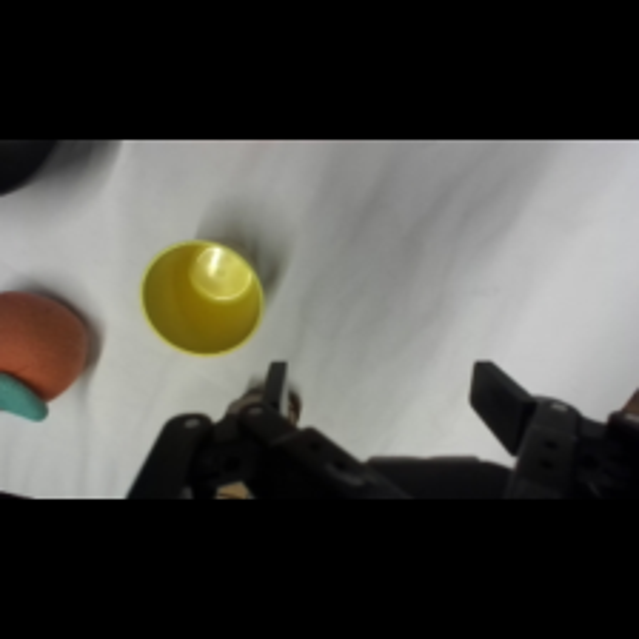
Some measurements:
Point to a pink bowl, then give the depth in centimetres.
Not in frame.
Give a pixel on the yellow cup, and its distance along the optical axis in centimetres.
203,298, 29.2cm
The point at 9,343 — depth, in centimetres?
About 24.1cm.
